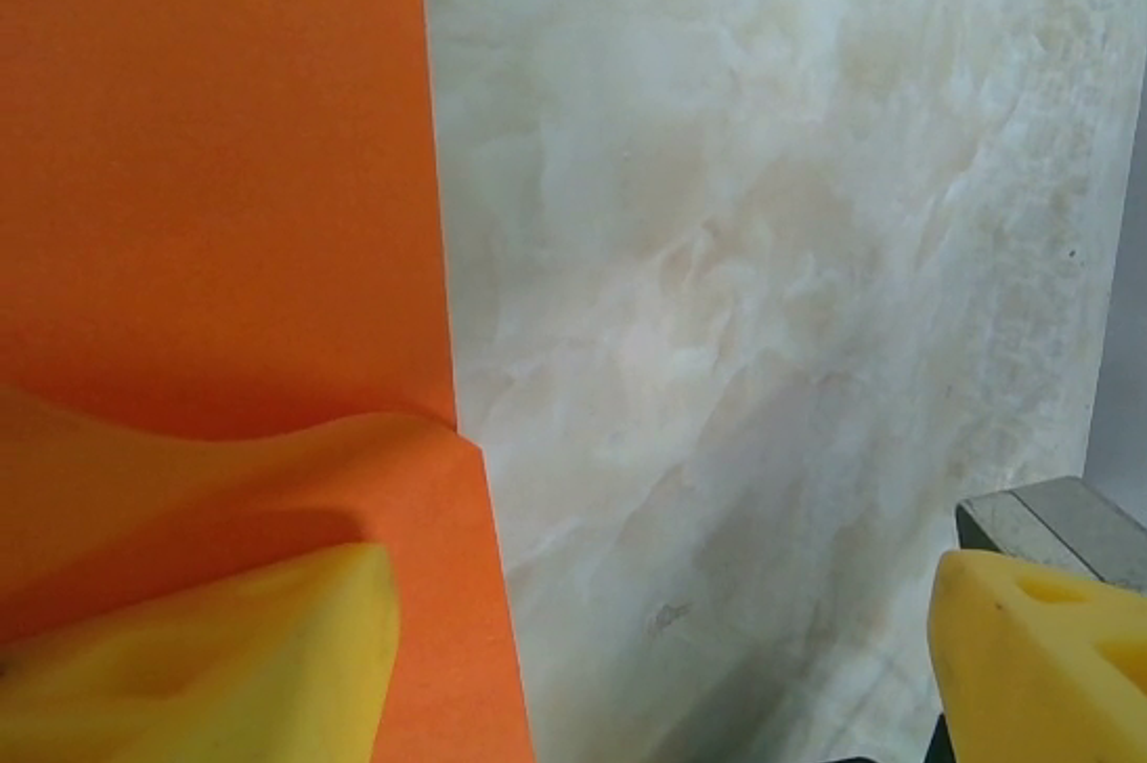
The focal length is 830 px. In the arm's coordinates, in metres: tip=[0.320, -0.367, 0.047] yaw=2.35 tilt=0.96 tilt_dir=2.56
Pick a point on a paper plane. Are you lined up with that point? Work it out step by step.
Paper plane: at (210, 195)
Going straight down, the gripper lands at: (502, 513)
Gap right in the picture ≈ -0.030 m
Gap up in the picture ≈ 0.046 m
Picture right, in the arm's axes = (cos(yaw), sin(yaw)) = (cos(2.35), sin(2.35)) = (-0.703, 0.711)
Picture up, in the arm's axes = (-sin(yaw), cos(yaw)) = (-0.711, -0.703)
Move = gap right × picture right + gap up × picture up = -0.030 × (-0.703, 0.711) + 0.046 × (-0.711, -0.703) = (-0.012, -0.054) m
New position = tip + move = (0.320, -0.367) + (-0.012, -0.054) = (0.308, -0.421) m
Length of the move = √((-0.012)² + (-0.054)²) = 0.055 m
Lined up (within 0.02 m)? 0.055 ≥ 0.02, so no
